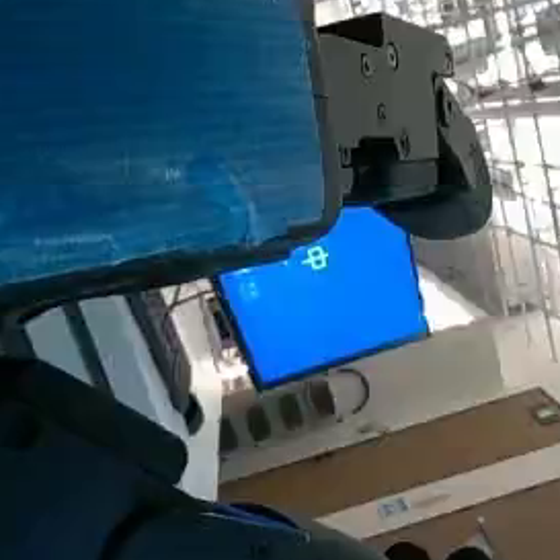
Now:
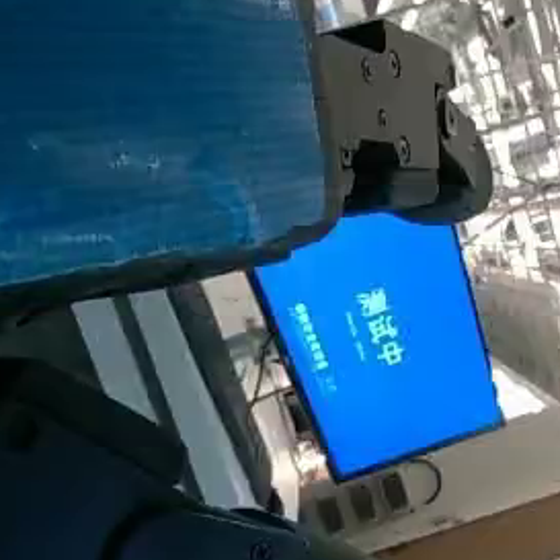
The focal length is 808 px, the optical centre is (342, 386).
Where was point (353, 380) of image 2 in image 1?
[278, 287]
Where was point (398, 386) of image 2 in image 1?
[326, 295]
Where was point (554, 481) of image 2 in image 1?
[479, 392]
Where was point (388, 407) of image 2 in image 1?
[313, 315]
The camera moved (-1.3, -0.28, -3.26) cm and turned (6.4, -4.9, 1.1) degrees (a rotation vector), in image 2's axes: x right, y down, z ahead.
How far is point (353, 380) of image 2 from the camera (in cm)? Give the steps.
In image 1: (278, 287)
Lens distortion: small
With the camera's turn undone = (278, 287) rotated by (-6.4, 4.9, -1.1) degrees = (347, 379)
Shift in x = 347 − 353 = -6 px, too small to triangulate
Estimated depth ≈ 143.7 cm
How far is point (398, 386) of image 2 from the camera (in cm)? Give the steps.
In image 1: (326, 295)
Lens distortion: small
With the camera's turn undone = (326, 295) rotated by (-6.4, 4.9, -1.1) degrees = (394, 385)
Shift in x = 394 − 398 = -4 px, too small to triangulate
Estimated depth ≈ 144.4 cm
